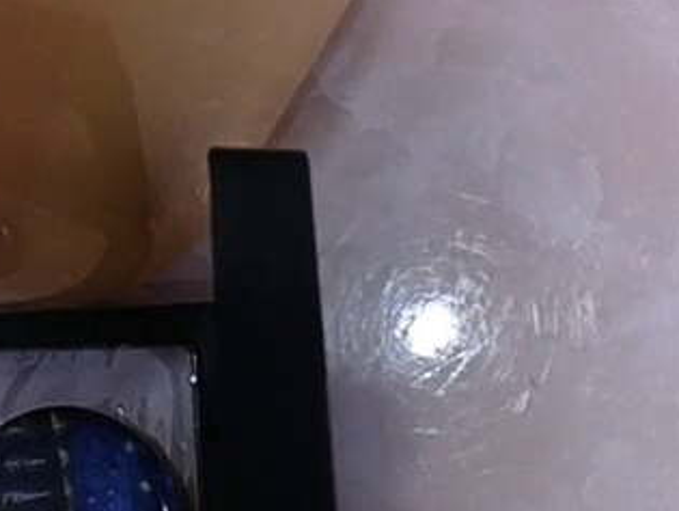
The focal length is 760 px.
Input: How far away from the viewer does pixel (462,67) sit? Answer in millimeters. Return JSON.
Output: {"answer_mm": 149}
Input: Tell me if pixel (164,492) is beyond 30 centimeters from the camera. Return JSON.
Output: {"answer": false}
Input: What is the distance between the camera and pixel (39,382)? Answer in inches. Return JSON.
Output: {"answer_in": 5.5}
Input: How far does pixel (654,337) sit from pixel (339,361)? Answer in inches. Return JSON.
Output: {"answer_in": 2.4}
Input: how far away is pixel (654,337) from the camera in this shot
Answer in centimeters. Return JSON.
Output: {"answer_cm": 13.7}
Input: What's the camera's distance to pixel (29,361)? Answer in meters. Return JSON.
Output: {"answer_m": 0.140}
